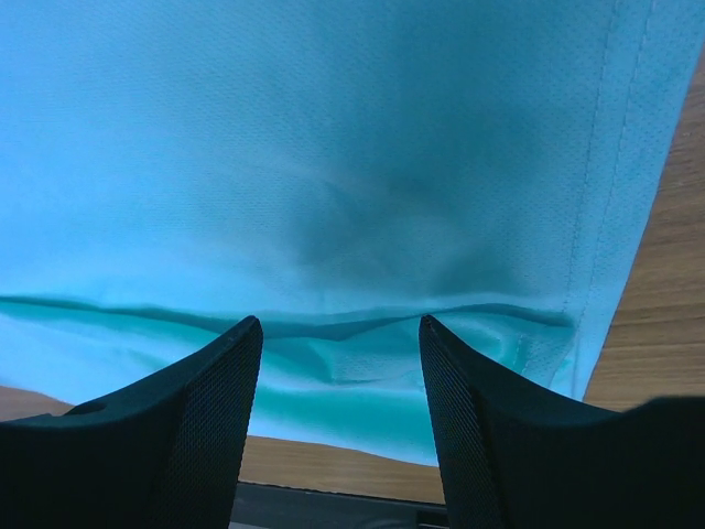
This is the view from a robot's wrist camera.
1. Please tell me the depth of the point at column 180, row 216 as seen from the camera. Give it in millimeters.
Close to 161 millimeters.
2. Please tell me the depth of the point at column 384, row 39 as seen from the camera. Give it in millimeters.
Close to 103 millimeters.
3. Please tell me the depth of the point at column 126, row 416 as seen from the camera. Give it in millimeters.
Close to 67 millimeters.
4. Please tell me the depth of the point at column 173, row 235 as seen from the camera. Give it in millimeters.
Close to 169 millimeters.
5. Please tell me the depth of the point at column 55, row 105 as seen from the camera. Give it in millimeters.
Close to 138 millimeters.
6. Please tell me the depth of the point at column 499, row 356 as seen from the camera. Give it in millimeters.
Close to 160 millimeters.
